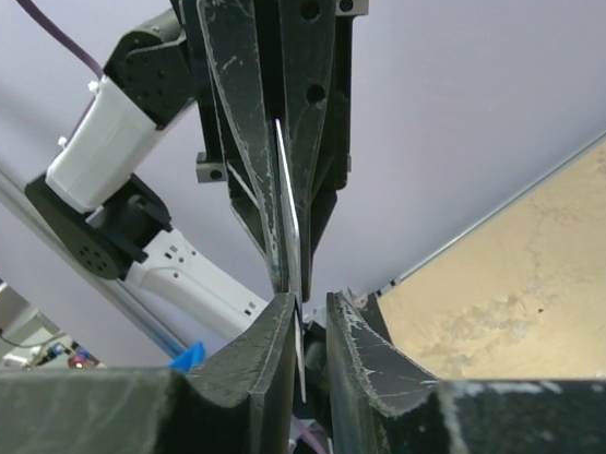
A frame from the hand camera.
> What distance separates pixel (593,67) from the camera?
Approx. 73.8 centimetres
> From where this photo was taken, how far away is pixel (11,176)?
Approx. 74.1 centimetres
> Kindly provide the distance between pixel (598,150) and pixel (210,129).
Approx. 67.8 centimetres
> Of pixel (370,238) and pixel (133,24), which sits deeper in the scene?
Pixel (370,238)
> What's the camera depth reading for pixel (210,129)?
Approx. 23.8 centimetres
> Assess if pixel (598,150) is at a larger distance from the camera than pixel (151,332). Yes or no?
No
